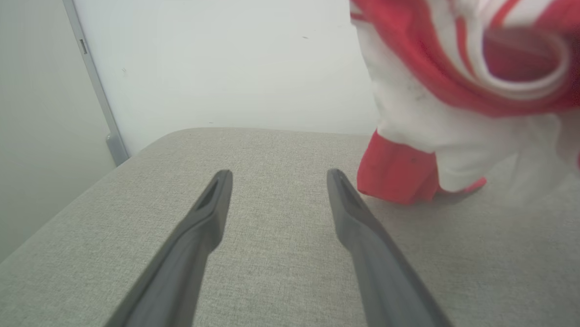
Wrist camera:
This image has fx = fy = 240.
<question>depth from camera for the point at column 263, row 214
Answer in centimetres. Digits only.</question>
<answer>27.8</answer>
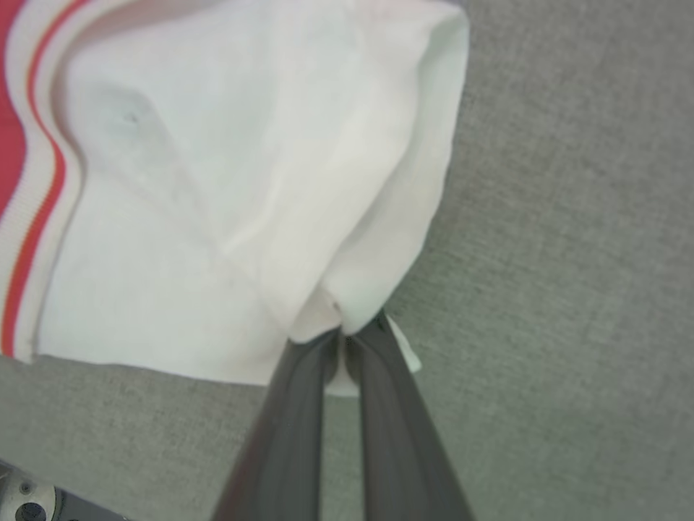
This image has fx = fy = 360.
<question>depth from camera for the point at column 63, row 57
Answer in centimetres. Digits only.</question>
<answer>9.3</answer>
